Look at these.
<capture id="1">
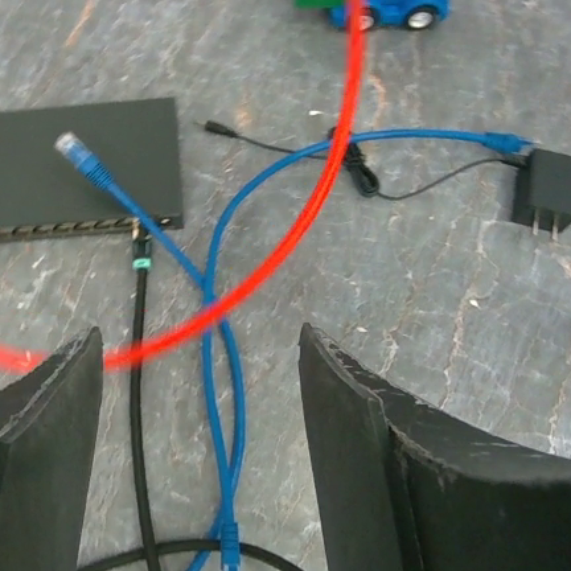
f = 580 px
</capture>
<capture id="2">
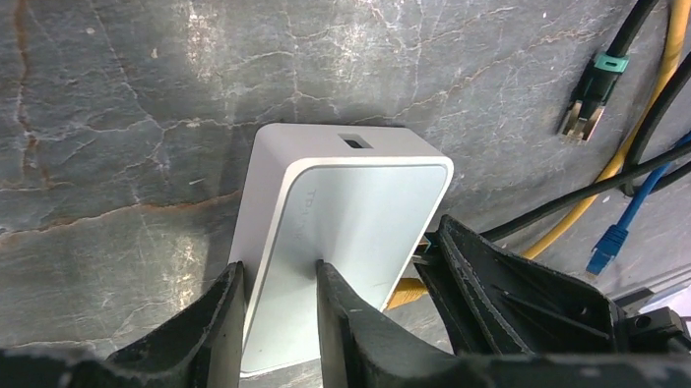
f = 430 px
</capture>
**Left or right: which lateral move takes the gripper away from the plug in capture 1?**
Left

